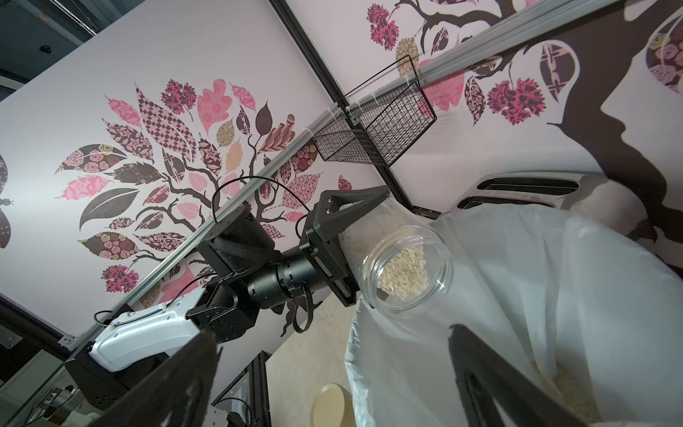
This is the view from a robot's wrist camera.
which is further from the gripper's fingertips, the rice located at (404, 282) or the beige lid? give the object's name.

the beige lid

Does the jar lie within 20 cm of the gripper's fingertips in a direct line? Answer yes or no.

yes

